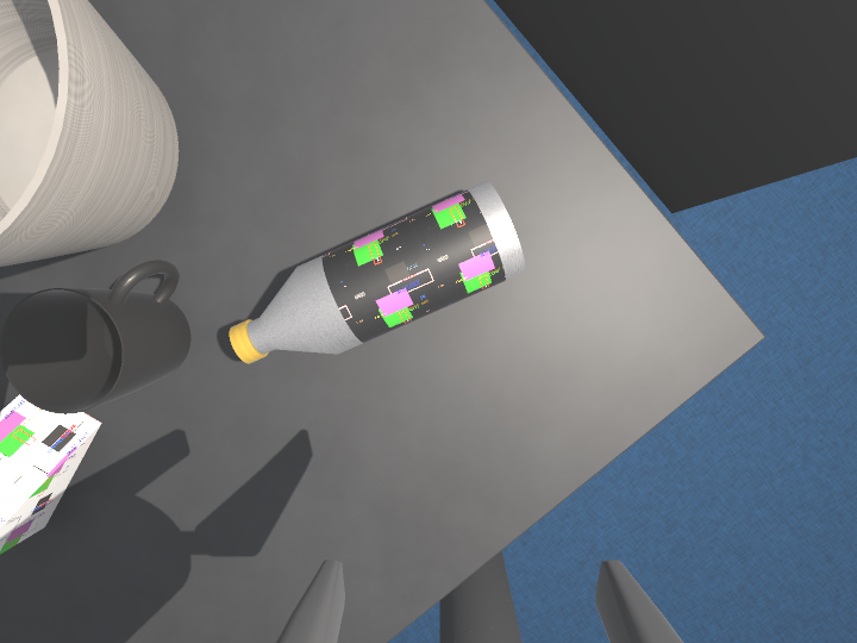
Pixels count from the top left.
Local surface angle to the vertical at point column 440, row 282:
59 deg
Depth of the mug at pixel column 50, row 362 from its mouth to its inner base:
9 centimetres
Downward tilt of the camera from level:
85 deg
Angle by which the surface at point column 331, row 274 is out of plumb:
61 deg
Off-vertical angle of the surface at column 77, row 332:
4 deg
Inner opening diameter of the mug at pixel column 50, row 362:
8 centimetres
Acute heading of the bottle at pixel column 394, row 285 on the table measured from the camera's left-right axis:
24 deg
